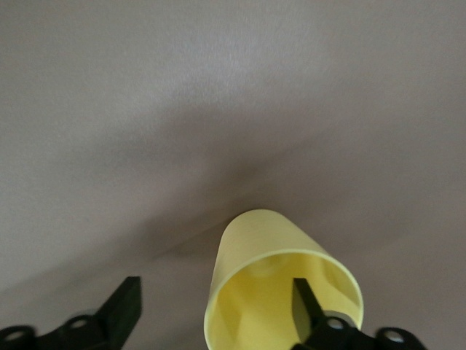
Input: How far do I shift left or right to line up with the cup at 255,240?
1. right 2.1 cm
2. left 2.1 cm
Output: 1
